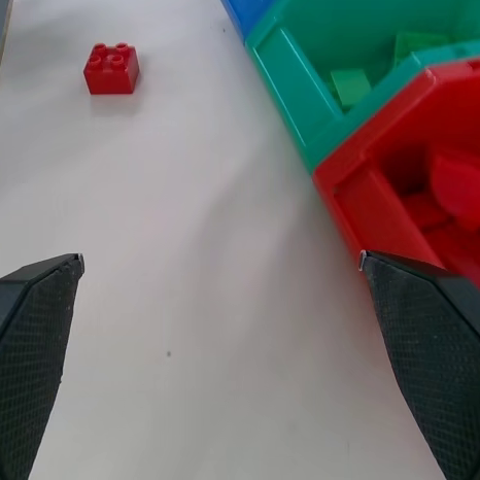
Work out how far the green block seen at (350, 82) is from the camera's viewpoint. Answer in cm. Approx. 22.9 cm
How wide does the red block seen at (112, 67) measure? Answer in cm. Approx. 3.7 cm
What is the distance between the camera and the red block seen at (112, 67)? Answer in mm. Approx. 277 mm
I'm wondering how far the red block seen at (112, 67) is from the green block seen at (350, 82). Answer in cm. Approx. 15.5 cm
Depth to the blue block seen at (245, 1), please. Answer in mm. Approx. 277 mm
